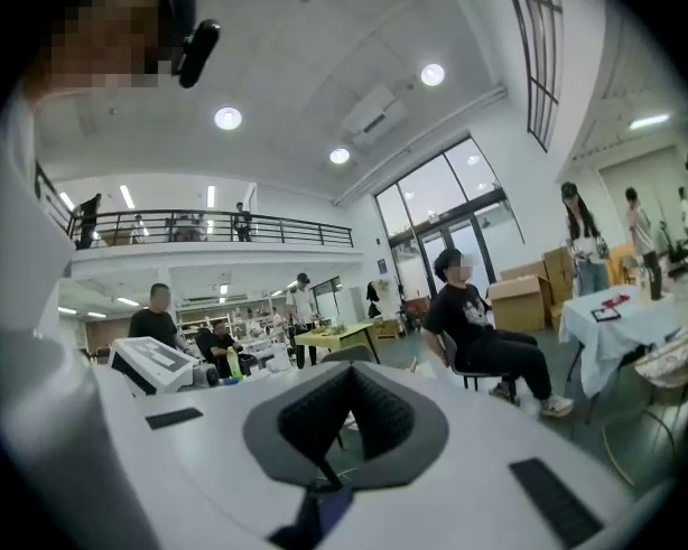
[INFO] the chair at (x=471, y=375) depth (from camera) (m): 0.8
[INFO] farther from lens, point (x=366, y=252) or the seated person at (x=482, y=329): point (x=366, y=252)
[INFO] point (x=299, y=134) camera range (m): 3.5
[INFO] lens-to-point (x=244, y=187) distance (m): 4.7
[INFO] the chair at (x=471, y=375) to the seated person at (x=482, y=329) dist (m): 0.3
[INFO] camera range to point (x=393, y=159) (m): 4.0
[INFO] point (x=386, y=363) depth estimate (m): 2.4
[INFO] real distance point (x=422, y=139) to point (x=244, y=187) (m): 5.4
